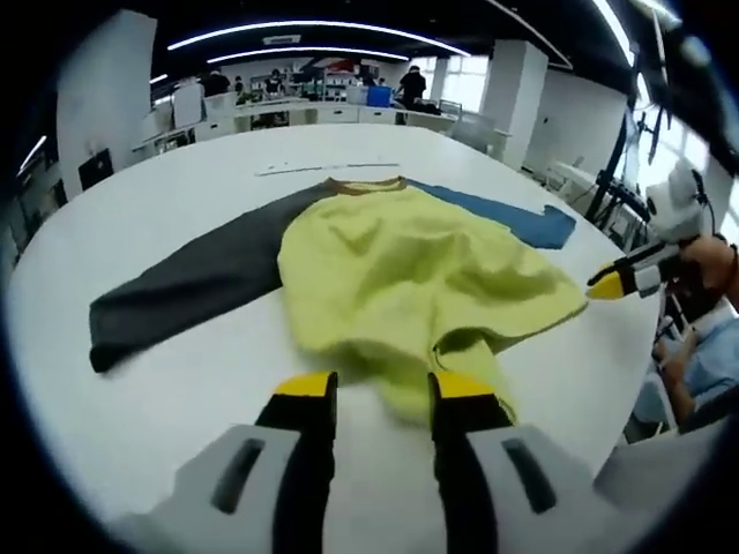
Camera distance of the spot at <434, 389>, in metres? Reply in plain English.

Close to 0.089m.

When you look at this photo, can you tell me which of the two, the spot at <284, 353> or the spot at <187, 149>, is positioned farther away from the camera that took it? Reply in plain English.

Farther: the spot at <187, 149>

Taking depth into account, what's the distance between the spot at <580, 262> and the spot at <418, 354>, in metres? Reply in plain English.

About 0.339m apart.

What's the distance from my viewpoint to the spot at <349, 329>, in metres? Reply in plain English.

Its depth is about 0.159m.

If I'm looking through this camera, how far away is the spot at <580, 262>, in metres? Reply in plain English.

Somewhere near 0.292m.

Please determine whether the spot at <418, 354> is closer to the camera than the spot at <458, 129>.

Yes.

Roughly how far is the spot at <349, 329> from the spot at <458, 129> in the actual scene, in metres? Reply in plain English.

I'd say 2.936m.

